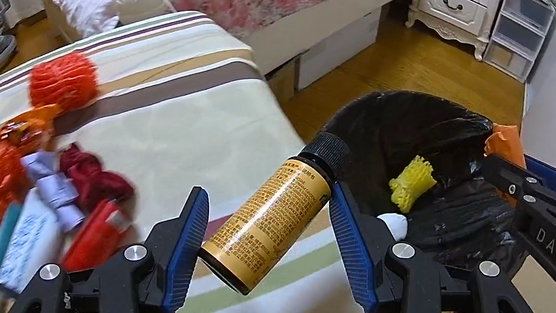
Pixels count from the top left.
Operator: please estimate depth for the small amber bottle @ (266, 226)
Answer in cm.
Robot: 10
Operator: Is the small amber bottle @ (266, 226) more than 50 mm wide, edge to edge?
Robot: no
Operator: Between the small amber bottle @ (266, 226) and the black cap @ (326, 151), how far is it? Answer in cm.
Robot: 4
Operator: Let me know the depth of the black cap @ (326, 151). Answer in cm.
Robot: 12
